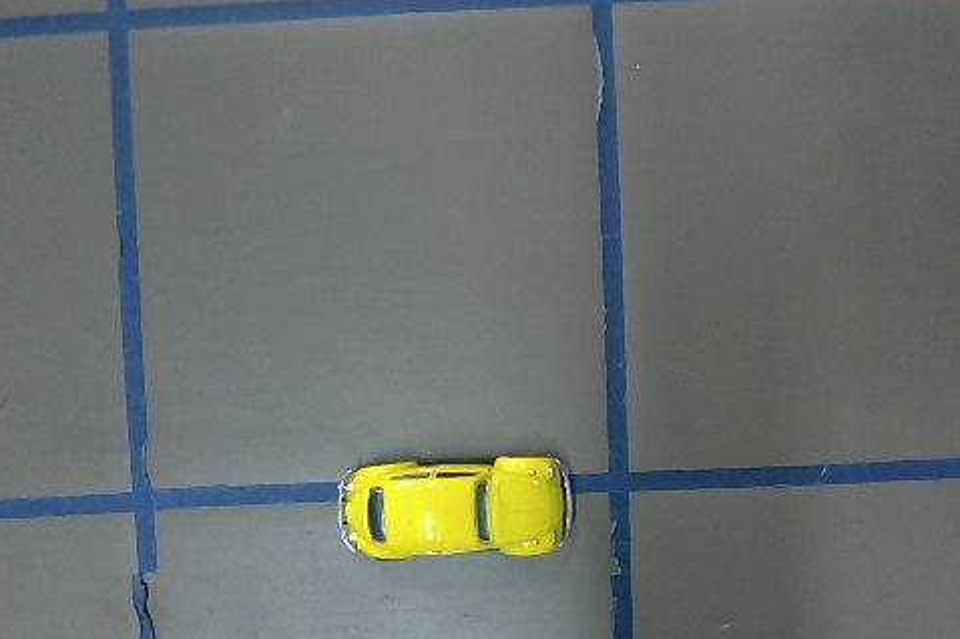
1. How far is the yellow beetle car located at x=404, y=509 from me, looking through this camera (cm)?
Approximately 44.1 cm.
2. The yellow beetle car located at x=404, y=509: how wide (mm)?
Approximately 42 mm.
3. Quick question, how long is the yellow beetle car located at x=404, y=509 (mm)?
Approximately 115 mm.
